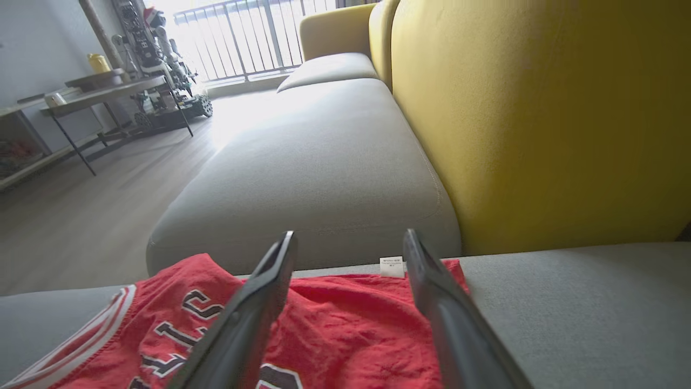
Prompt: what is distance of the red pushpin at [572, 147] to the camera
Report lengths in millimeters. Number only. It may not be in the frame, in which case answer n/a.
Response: n/a

Prompt: Point to a small white sewn label, then give the depth in millimeters. It may not be in the frame, in which case answer n/a.
Response: [393, 267], 335 mm

Prompt: how far is the spot at [332, 20] from the spot at [517, 49] in real life
Report lengths in millimeters. Number only.
Response: 2135

